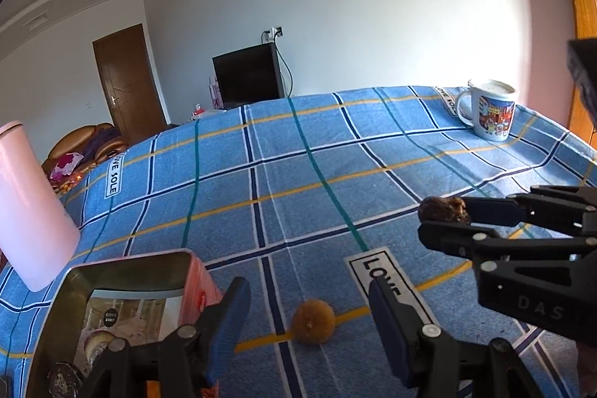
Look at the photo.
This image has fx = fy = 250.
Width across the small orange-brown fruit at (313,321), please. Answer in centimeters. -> approximately 2.5 cm
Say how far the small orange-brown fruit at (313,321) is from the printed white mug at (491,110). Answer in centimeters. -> approximately 41.9 cm
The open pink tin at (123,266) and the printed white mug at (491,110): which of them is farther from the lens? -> the printed white mug
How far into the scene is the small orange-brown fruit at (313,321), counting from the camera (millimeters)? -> approximately 131 mm
